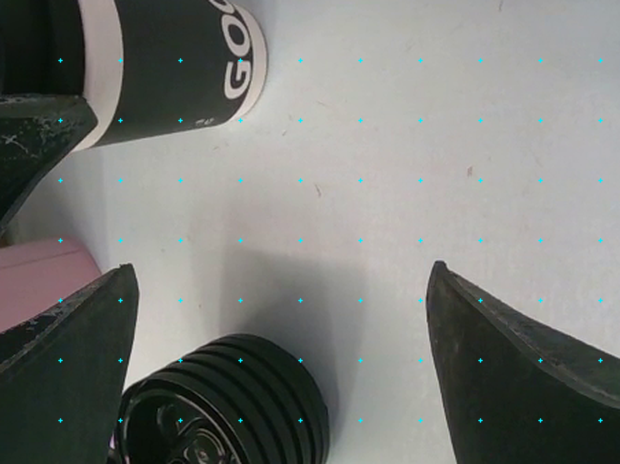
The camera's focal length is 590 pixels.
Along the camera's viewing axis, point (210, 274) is 13.5 in out.
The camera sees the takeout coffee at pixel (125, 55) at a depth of 8.2 in.
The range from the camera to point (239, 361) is 11.1 in.
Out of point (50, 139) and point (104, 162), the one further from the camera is point (104, 162).
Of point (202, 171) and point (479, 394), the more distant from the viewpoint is point (202, 171).
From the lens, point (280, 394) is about 10.9 in away.
